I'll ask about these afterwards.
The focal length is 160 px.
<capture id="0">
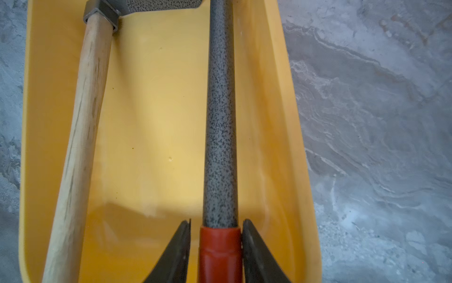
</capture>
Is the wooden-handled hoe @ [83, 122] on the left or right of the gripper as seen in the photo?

left

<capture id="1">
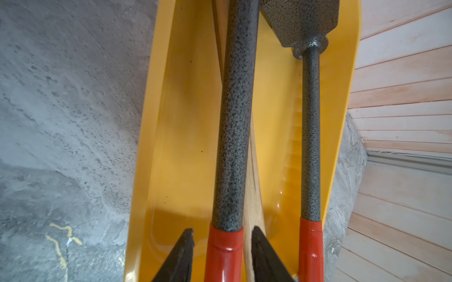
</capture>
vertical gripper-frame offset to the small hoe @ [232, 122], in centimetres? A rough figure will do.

up 5 cm

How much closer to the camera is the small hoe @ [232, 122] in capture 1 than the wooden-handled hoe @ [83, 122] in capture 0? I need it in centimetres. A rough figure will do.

5 cm

